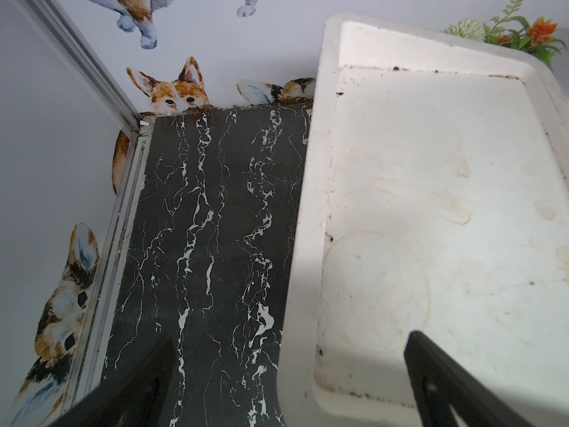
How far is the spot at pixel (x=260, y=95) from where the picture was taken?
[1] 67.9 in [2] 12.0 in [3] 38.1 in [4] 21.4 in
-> 4
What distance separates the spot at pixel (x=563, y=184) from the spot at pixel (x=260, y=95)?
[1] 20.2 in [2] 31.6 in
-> 1
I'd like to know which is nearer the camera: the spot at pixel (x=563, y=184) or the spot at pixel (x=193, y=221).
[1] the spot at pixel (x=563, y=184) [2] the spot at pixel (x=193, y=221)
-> 1
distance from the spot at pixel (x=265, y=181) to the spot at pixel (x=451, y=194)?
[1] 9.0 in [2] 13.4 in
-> 2
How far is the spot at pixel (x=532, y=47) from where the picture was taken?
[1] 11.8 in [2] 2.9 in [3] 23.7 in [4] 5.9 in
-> 1
